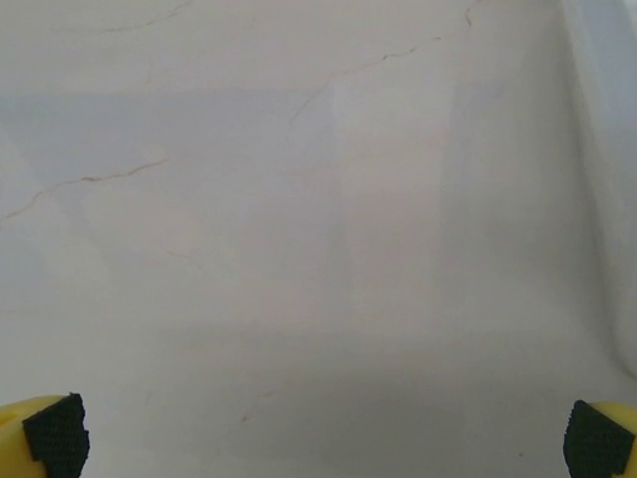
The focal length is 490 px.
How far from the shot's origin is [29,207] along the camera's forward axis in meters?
0.252

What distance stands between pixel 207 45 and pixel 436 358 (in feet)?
0.880

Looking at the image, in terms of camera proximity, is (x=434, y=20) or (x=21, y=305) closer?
(x=21, y=305)

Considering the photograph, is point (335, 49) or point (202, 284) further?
point (335, 49)

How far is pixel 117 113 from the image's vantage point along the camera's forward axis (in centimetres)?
29.9

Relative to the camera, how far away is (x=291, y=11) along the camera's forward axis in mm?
359

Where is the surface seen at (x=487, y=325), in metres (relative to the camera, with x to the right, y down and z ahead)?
(0.062, 0.032, 0.181)

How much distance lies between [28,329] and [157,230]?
6.8 cm

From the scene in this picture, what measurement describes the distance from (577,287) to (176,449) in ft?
0.516

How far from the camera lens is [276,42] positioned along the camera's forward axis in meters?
0.333

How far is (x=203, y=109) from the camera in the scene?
11.45 inches

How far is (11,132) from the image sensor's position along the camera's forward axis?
298 millimetres

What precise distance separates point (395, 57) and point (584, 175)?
137 mm

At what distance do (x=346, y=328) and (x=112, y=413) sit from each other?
9.0cm

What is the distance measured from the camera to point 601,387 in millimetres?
161

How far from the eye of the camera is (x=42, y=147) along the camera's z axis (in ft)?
0.934

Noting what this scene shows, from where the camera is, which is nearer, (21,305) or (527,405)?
(527,405)

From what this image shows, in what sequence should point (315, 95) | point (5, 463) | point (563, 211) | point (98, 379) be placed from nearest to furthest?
point (5, 463), point (98, 379), point (563, 211), point (315, 95)

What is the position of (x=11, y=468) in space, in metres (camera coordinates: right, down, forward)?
(-0.047, 0.035, 0.073)

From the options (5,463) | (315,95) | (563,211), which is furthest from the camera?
(315,95)

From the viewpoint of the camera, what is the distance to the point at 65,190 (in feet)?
0.844

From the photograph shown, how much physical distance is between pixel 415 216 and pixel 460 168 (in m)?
0.038

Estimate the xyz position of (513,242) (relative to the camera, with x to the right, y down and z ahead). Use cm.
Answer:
(8.1, 0.2, 20.4)
